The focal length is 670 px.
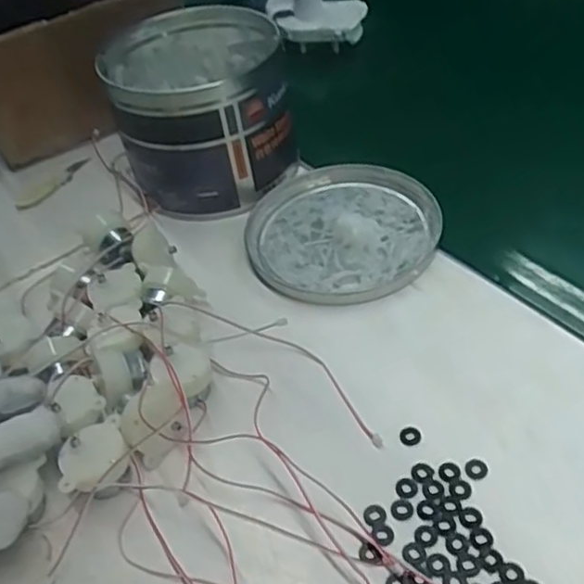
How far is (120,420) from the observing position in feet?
1.107

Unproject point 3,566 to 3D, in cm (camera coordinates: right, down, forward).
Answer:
(-13.6, 13.0, 31.7)

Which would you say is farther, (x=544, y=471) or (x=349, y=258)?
(x=349, y=258)

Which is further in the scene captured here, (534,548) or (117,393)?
(117,393)

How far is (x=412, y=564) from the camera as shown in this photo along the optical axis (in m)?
0.293

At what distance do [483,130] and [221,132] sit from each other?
56.0cm

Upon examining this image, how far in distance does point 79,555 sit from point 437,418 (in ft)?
0.615

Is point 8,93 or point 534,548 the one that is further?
point 8,93

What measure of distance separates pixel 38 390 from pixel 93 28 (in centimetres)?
32.9

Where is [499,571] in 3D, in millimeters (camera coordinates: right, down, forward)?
(90, 121, 287)

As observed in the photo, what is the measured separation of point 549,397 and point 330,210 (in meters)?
0.202

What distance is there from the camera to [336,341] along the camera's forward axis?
392mm

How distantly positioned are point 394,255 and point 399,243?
1.1cm

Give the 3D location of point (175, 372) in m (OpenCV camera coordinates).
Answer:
(-0.062, 0.043, 0.357)

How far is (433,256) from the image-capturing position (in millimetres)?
428

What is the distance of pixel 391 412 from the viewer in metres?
0.346

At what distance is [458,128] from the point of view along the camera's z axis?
0.885m

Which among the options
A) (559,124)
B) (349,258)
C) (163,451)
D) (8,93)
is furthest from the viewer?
(559,124)

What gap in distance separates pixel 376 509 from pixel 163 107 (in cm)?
27.2

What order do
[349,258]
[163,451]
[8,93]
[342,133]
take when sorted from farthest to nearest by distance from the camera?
[342,133] > [8,93] > [349,258] > [163,451]

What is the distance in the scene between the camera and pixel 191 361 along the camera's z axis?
1.188 ft

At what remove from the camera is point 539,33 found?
30.48 inches

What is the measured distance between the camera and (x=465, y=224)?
3.337 ft
